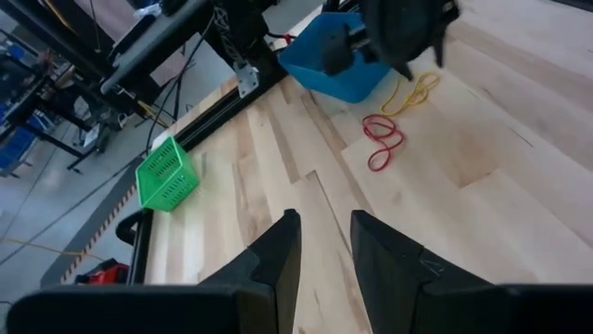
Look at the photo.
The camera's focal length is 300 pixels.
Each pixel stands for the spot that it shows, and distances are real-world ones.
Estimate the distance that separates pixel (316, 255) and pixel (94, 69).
The distance is about 961 mm.
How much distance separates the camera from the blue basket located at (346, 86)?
Depth: 428 mm.
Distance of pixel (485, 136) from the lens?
Looks like 318 mm.
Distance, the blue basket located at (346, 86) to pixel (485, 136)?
I get 190 mm.
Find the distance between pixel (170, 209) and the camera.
582 mm or so.
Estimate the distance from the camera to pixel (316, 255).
Maybe 354 mm.
